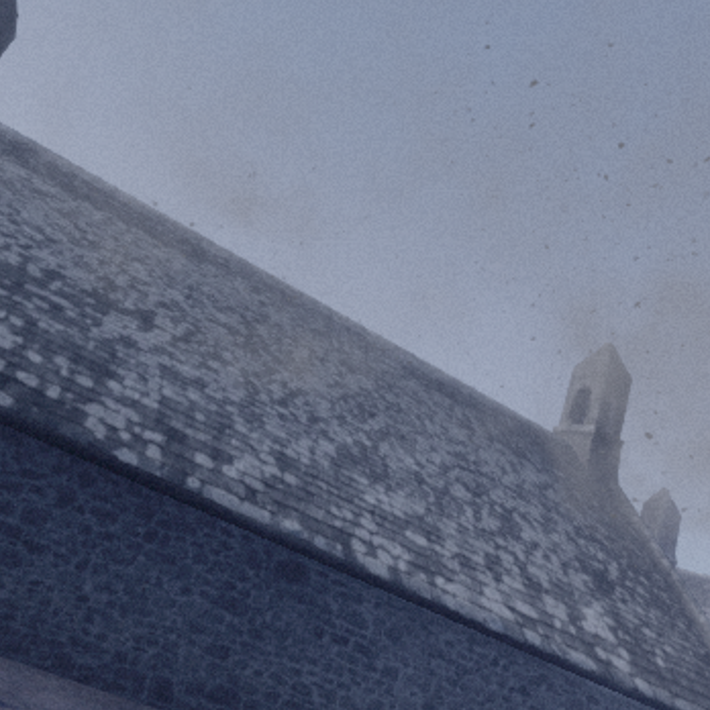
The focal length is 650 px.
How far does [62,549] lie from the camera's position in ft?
32.6

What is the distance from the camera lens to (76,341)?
37.7 feet

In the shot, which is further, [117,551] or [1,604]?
[117,551]

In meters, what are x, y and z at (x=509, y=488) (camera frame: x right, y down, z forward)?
(3.93, 3.27, 17.76)

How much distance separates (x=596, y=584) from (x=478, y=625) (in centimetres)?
526

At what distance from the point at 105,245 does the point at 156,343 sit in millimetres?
3421

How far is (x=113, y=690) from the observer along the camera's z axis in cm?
1017

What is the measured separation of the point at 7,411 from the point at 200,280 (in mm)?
7352

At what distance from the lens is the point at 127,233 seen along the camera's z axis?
15801mm

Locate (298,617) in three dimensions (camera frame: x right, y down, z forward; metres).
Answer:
(-0.96, 4.21, 11.56)

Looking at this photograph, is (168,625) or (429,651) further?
(429,651)

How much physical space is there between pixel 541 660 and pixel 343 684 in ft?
14.0

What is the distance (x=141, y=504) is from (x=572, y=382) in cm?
1803

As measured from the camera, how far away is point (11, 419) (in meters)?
9.53

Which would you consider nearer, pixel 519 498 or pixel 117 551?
pixel 117 551

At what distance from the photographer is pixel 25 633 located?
381 inches

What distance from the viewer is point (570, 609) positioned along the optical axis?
15.3 metres

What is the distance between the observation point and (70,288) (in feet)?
41.3

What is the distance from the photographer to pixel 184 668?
1066 cm

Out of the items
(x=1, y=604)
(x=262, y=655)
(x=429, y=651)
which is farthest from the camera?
(x=429, y=651)

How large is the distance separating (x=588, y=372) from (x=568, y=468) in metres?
4.32

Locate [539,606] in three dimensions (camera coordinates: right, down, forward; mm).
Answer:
(3762, 5019, 14605)

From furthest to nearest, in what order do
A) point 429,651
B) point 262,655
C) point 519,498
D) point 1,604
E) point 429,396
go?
1. point 429,396
2. point 519,498
3. point 429,651
4. point 262,655
5. point 1,604
